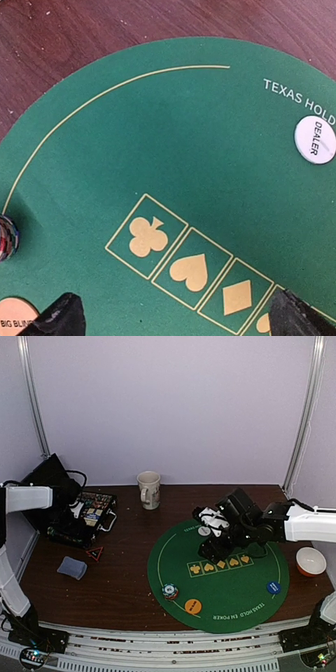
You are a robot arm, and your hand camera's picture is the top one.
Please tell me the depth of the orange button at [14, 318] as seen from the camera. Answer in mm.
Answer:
The camera is 188 mm from the orange button at [14, 318].
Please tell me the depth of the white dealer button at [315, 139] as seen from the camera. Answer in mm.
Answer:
The camera is 235 mm from the white dealer button at [315, 139].
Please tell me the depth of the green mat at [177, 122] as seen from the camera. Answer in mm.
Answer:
The camera is 235 mm from the green mat at [177, 122].
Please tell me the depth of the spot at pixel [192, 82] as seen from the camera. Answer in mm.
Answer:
The camera is 244 mm from the spot at pixel [192, 82].
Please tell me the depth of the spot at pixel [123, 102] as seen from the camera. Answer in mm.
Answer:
The camera is 237 mm from the spot at pixel [123, 102].
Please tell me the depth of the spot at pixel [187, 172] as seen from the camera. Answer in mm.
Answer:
The camera is 227 mm from the spot at pixel [187, 172].
